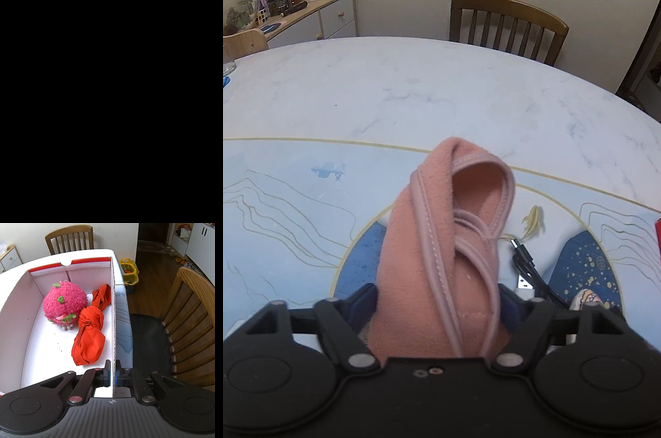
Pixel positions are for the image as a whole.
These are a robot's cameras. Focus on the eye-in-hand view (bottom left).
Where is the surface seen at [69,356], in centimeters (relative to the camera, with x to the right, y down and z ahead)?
(-6.9, 4.7, 21.1)

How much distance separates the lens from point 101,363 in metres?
0.20

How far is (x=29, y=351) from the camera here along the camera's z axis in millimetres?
218

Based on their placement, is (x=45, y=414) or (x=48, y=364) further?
(x=48, y=364)

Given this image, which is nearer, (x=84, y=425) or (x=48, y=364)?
(x=84, y=425)

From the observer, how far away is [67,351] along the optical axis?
216 millimetres

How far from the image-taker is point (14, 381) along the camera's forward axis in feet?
0.54

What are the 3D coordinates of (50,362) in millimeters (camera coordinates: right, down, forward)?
(-109, 58, 208)

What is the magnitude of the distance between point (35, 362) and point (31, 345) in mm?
42

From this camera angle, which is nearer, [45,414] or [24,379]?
[45,414]

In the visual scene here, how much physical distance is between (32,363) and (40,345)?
4.2 centimetres

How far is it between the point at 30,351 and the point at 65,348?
82 mm

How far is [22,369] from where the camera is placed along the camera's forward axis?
0.655ft

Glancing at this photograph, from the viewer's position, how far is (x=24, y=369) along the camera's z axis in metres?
0.20

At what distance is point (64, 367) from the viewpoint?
0.663 feet

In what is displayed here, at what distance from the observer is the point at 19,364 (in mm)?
191

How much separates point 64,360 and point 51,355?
0.03m
